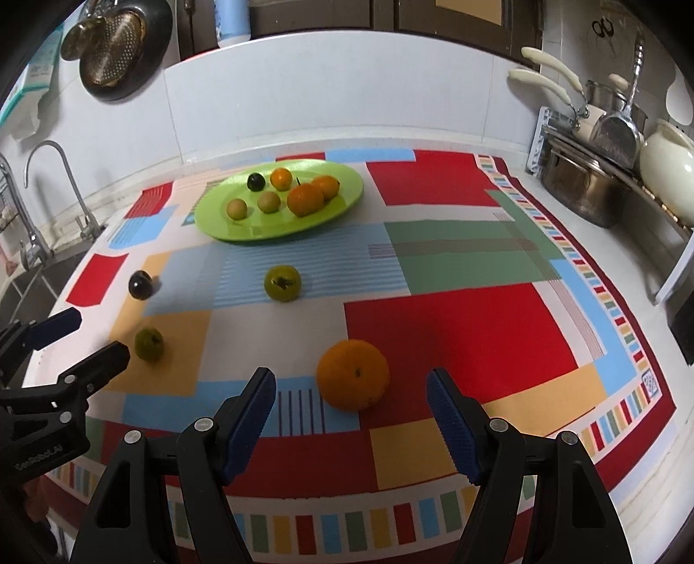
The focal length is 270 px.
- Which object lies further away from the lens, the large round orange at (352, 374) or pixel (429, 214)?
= pixel (429, 214)
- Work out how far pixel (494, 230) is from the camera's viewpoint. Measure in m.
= 0.281
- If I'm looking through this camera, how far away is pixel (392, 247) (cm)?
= 25.5
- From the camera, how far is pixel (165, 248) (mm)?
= 269
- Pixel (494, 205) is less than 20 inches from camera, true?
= yes
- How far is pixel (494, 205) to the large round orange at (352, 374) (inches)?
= 12.9
